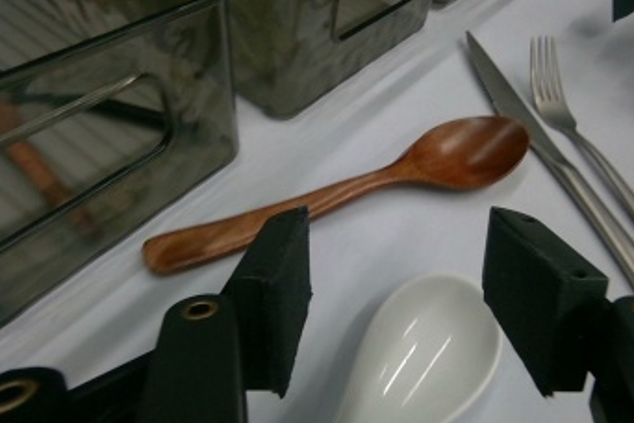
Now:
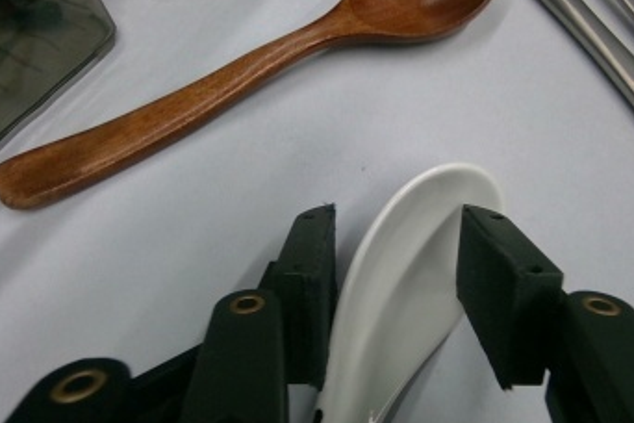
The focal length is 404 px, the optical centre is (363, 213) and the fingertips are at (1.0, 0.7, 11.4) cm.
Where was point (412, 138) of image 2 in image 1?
[448, 263]
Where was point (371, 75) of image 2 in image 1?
[421, 209]
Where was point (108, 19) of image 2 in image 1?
[236, 141]
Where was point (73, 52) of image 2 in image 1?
[209, 163]
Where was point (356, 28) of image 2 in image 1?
[416, 175]
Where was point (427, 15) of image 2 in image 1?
[467, 171]
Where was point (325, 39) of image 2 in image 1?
[393, 180]
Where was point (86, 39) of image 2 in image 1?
[219, 154]
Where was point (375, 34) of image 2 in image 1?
[429, 181]
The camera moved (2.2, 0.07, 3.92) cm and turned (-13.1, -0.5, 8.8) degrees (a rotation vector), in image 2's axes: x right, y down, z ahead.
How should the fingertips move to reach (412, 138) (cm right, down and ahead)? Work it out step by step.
Same point in image 1: (448, 263)
Lens distortion: small
Corrected for the turn = (448, 263) rotated by (13.1, 0.5, -8.8) degrees = (451, 157)
Shift in x = 451 − 412 = 39 px
Pixels from centre = 451 − 363 = 88 px
Depth = (focal length × move right − pixels from centre × move ahead) / shift = (404 × 2.2 − 88 × 3.92) / 39 = (888.8 − 344.96) / 39 = 543.84 / 39 = 13.9 cm
Right of the camera = (x − centre x) × depth / focal length = (412 − 363) × 13.9 / 404 = 1.7 cm
Down from the camera = (y − centre y) × depth / focal length = (138 − 213) × 13.9 / 404 = -2.6 cm
Offset = (right, down, depth) − fingertips = (1.7, -2.6, 13.9) − (1.0, 0.7, 11.4) = (0.7, -3.3, 2.5) cm
Between the fingers? no
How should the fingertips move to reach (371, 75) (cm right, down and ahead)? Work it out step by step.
Same point in image 1: (421, 209)
Lens distortion: small
Corrected for the turn = (421, 209) rotated by (13.1, 0.5, -8.8) degrees = (418, 106)
Shift in x = 418 − 371 = 47 px
Pixels from centre = 418 − 363 = 55 px
Depth = (focal length × move right − pixels from centre × move ahead) / shift = (404 × 2.2 − 55 × 3.92) / 47 = (888.8 − 215.6) / 47 = 673.2 / 47 = 14.3 cm
Right of the camera = (x − centre x) × depth / focal length = (371 − 363) × 14.3 / 404 = 0.3 cm
Down from the camera = (y − centre y) × depth / focal length = (75 − 213) × 14.3 / 404 = -4.9 cm
Offset = (right, down, depth) − fingertips = (0.3, -4.9, 14.3) − (1.0, 0.7, 11.4) = (-0.7, -5.6, 2.9) cm
Between the fingers? no
